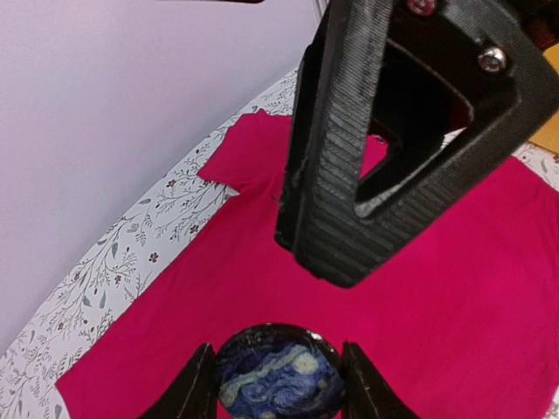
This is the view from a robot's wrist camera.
The round brooch located at (278, 382) appears at a camera distance of 8 cm.
The z-distance from the camera to the point at (211, 66) is 51 cm.
Measured from the camera, the point at (389, 320) is 26 cm away.
The image puts the point at (120, 29) at a depth of 36 cm.
